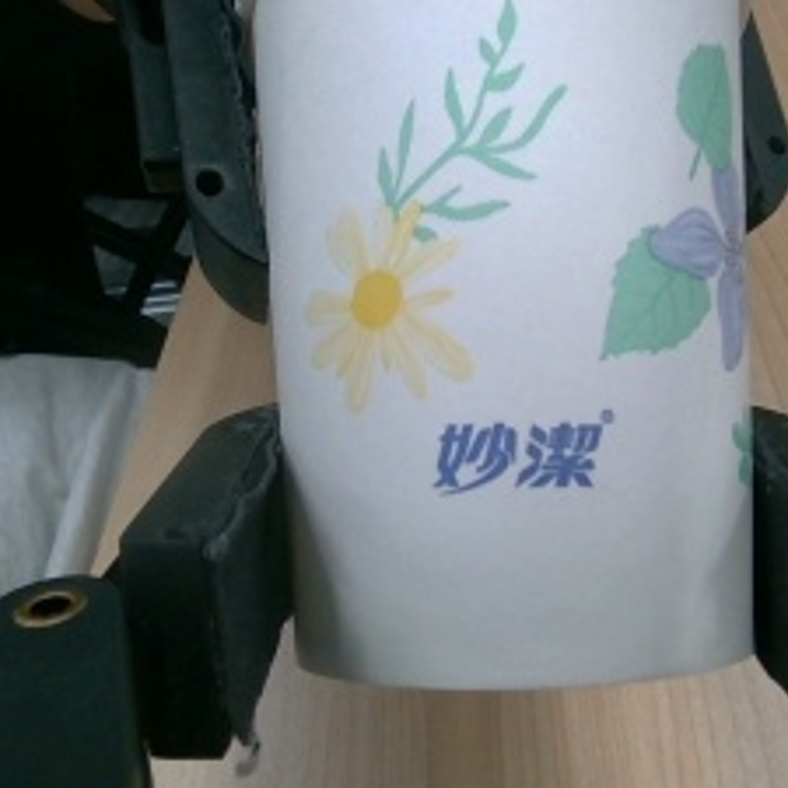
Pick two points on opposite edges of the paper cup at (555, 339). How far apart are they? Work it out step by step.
Physical size: about 5.0 cm
Opposite edges: (278, 347), (744, 335)
Apparent size = sqrt((744 - 278)^2 + (347 - 335)^2) = 466 px
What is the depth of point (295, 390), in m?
0.083
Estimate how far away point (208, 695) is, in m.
0.068
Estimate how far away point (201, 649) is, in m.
0.067
